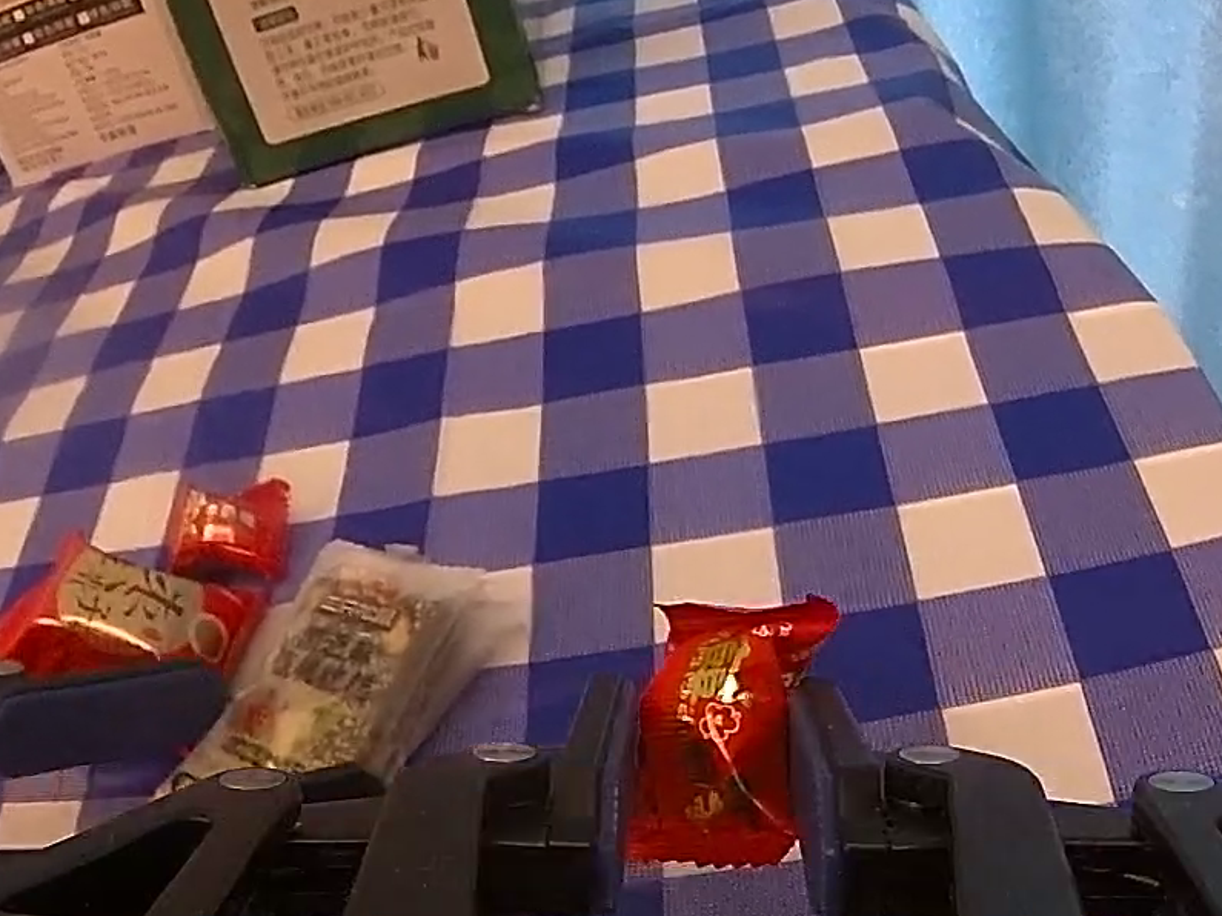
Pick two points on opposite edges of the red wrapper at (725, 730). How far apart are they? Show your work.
True size ≈ 3.4 cm
Edges: (700, 865), (749, 609)
Apparent size = √((749 - 700)² + (865 - 609)²) = 261 px
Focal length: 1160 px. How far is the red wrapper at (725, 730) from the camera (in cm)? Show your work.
Distance from the camera = focal length · true size / apparent size = 1160 · 3.4 / 261 = 15.1 cm
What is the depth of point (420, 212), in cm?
38.0
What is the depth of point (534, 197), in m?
0.377
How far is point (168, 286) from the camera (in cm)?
38.6
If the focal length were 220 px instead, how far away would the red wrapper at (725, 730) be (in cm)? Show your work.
Distance from the camera = focal length · true size / apparent size = 220 · 3.4 / 261 = 2.9 cm
